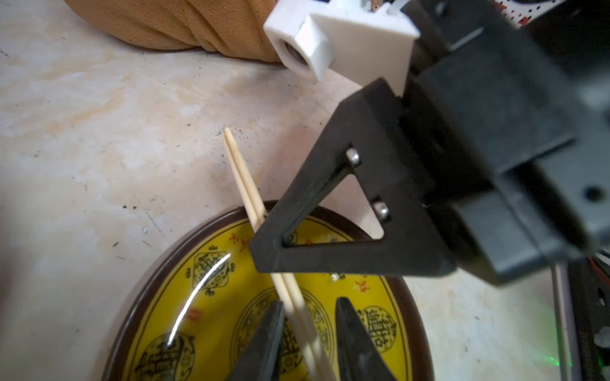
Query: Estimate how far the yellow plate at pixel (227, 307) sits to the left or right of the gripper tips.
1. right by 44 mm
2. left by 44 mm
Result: 2. left by 44 mm
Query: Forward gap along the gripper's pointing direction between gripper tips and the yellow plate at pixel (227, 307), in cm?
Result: 1.4 cm
